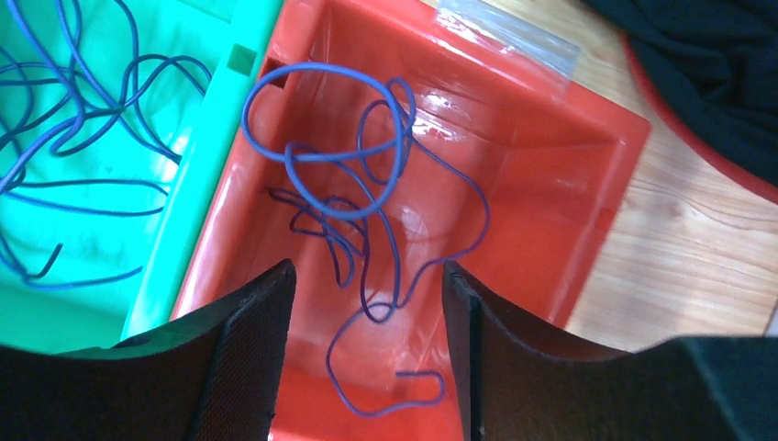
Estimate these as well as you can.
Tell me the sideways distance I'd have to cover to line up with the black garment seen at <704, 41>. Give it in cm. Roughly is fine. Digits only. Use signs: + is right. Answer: +14
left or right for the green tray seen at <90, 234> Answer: left
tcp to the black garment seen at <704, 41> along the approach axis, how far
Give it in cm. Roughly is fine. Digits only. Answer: 8
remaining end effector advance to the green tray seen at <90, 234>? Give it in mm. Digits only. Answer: 24
